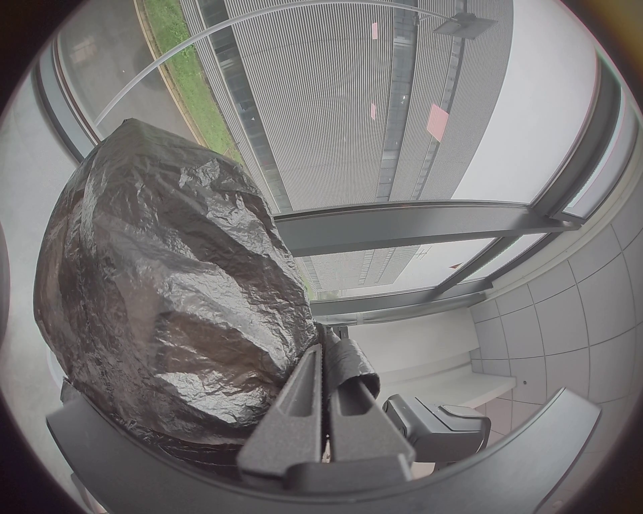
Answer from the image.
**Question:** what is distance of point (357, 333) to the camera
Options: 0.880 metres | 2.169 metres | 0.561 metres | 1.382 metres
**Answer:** 2.169 metres

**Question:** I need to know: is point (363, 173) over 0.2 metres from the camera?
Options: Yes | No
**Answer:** Yes

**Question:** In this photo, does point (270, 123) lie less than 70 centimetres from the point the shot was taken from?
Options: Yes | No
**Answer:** Yes

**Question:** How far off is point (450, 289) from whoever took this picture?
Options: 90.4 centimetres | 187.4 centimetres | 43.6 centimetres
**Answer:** 187.4 centimetres

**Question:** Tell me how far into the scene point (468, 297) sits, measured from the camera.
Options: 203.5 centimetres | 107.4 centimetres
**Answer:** 203.5 centimetres

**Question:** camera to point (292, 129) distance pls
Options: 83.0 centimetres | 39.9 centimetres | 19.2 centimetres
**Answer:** 39.9 centimetres

